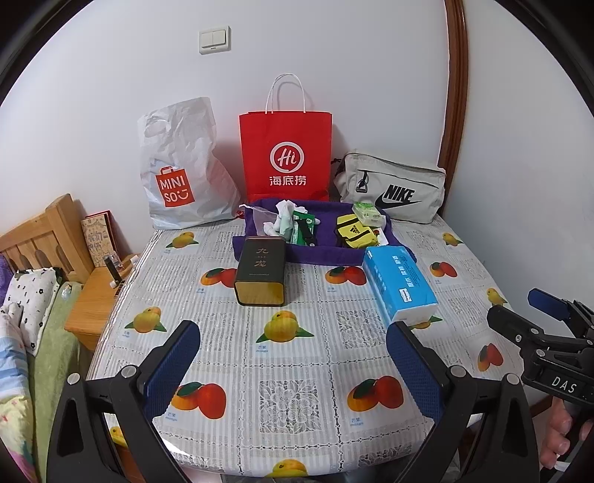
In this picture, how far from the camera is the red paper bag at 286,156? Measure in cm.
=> 53.2
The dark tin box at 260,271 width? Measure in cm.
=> 7.6
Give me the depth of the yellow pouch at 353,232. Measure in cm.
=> 49.1
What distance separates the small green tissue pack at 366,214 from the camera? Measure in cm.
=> 47.7
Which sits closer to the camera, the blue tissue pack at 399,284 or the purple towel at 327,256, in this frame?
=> blue tissue pack
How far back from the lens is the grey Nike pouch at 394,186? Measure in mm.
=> 567
